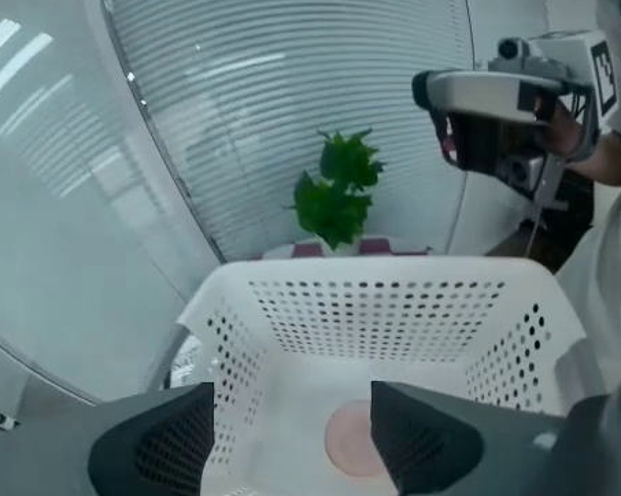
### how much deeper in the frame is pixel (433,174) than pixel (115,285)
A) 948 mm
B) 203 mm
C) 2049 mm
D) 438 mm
B) 203 mm

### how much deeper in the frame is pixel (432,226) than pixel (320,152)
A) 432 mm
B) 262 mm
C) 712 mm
B) 262 mm

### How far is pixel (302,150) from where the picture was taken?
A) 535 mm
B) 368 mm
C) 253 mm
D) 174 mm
A) 535 mm

